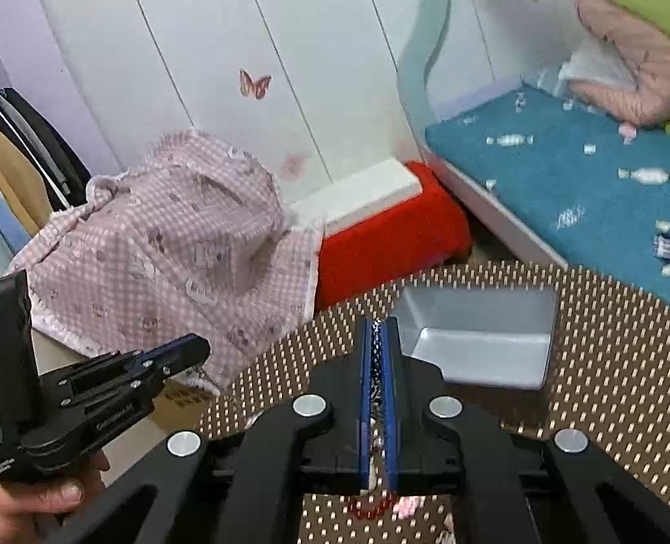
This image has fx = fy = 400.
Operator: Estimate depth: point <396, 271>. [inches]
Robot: Depth: 56.7 inches.
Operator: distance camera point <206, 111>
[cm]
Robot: Point <206, 111> sits about 137.1 centimetres away.
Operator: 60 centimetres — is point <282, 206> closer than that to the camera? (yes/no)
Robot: No.
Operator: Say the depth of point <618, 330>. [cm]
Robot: It's 29.4 centimetres away.
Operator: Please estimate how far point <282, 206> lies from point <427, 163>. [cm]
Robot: My estimate is 63.3 centimetres.
